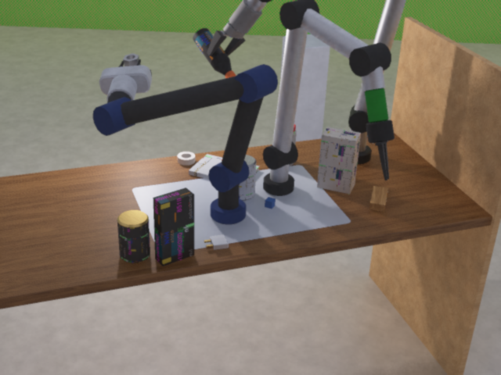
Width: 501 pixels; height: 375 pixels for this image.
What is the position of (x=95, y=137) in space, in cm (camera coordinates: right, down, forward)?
(-80.0, -26.1, 373.8)

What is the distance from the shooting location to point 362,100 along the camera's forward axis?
2.136 metres

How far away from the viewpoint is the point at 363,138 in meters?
2.198

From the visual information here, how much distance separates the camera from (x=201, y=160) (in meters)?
2.179

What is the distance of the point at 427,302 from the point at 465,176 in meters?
0.507

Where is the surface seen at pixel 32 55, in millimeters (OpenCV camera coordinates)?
(-1447, -880, 4792)

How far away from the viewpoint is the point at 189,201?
1683mm

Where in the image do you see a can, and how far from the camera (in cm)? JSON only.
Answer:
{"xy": [134, 236], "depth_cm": 168.7}

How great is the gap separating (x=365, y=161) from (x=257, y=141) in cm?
157.6

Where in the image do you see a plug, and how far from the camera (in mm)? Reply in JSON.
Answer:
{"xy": [217, 242], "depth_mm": 1795}

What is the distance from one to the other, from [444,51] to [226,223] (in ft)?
2.681

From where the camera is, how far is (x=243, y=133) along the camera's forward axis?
1.755 metres

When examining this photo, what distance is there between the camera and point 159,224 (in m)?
1.673

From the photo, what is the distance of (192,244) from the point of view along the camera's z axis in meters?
1.747

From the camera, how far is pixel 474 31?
529.6 cm

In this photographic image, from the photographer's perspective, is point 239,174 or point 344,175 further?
point 344,175

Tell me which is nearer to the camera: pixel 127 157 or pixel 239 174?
pixel 239 174

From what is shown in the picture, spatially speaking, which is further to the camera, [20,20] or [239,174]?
[20,20]

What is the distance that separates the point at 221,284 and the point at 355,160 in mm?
878
